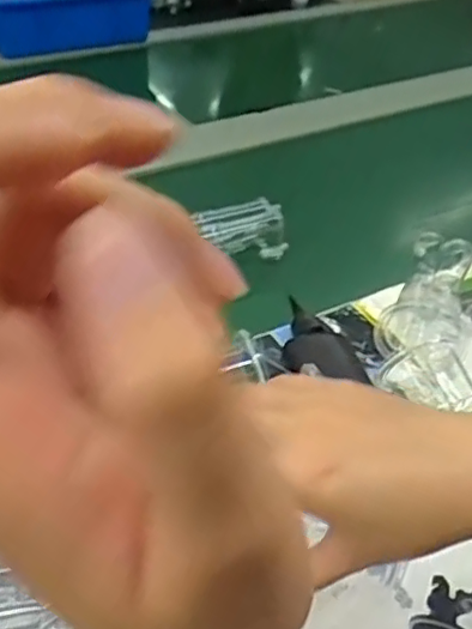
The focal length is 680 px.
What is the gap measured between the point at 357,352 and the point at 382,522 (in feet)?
0.952

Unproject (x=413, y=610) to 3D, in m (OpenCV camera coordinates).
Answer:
(0.107, 0.179, 0.425)

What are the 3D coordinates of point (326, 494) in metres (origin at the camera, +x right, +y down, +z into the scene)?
(0.039, 0.078, 0.302)

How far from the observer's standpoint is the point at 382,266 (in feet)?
5.116

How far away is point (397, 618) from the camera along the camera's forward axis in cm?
41.7

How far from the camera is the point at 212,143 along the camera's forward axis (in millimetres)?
1007

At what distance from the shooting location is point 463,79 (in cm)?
93.3

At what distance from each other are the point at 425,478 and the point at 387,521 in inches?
0.99

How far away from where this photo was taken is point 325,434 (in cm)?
31.3

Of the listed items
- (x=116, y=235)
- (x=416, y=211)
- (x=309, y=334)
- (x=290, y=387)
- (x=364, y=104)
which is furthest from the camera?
(x=416, y=211)

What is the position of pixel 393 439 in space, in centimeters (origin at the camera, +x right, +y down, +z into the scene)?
(7.0, 5.6, 31.2)

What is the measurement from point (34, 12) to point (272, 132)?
41.9 centimetres

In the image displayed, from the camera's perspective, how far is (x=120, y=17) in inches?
43.13

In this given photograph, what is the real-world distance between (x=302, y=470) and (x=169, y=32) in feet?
3.860

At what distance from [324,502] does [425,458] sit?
0.049 m

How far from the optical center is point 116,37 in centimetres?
111.5

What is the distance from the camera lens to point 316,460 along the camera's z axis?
0.306 meters

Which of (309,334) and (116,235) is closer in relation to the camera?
(116,235)

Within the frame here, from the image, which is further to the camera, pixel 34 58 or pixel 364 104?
pixel 34 58

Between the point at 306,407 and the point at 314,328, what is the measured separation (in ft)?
0.833

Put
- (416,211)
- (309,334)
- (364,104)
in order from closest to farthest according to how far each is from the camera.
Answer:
(309,334)
(364,104)
(416,211)

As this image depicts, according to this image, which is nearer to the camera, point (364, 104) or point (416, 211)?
point (364, 104)

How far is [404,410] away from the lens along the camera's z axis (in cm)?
33.0
